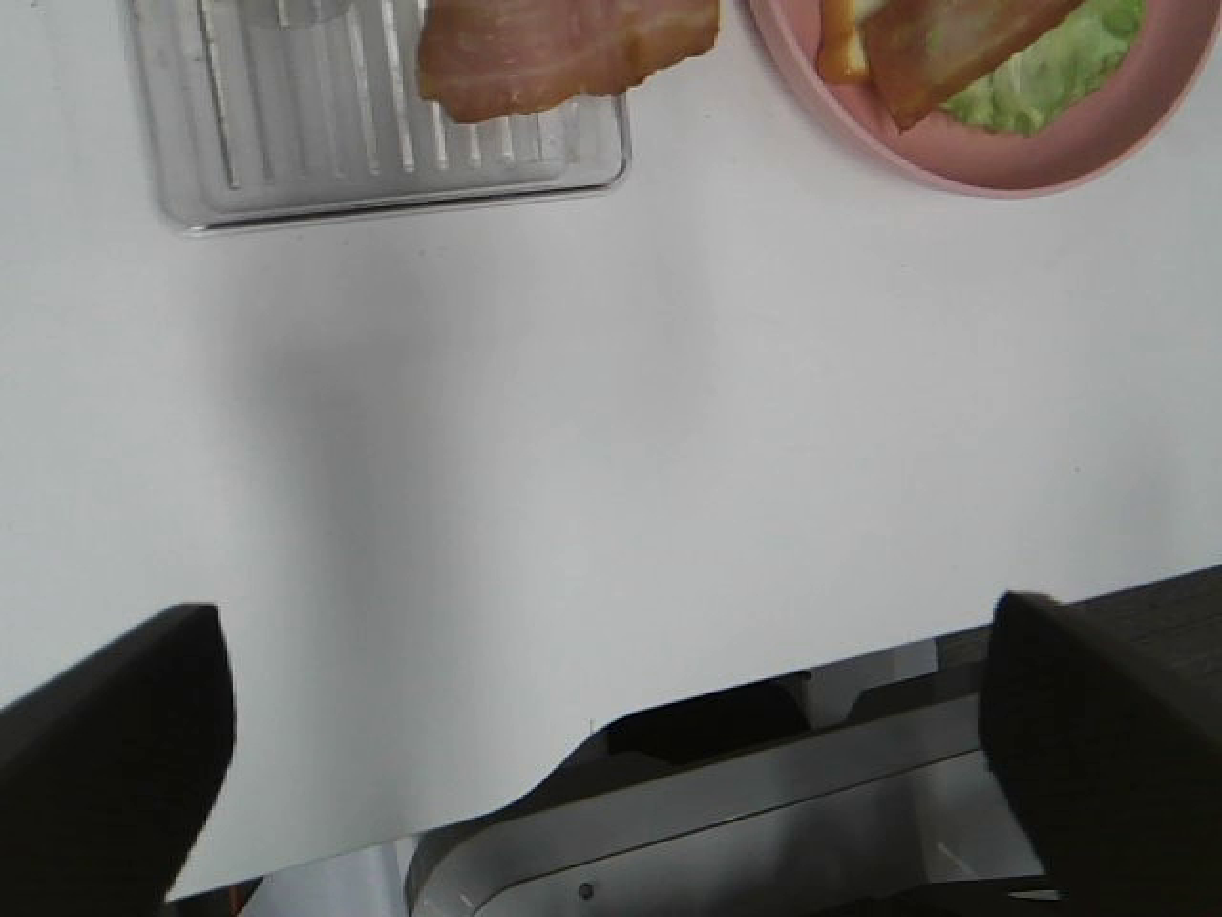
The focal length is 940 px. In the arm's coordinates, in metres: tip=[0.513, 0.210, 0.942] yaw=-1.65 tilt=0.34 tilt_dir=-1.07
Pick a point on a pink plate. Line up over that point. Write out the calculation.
Pink plate: pixel (957, 157)
Where the gripper would land: (419, 401)
Error right in the image ≈ 0.197 m
Error up in the image ≈ 0.087 m
Image right, in the arm's axes = (cos(yaw), sin(yaw)) = (cos(-1.65), sin(-1.65)) = (-0.079, -0.997)
Image up, in the arm's axes = (-sin(yaw), cos(yaw)) = (0.997, -0.079)
Move = error right × image right + error up × image up = 0.197 × (-0.079, -0.997) + 0.087 × (0.997, -0.079) = (0.071, -0.203) m
Target = tip + move = (0.513, 0.210) + (0.071, -0.203) = (0.584, 0.007) m
Length of the move = √(0.071² + (-0.203)²) = 0.215 m
Lined up to begin with (within 0.02 m)? 0.215 ≥ 0.02, so no
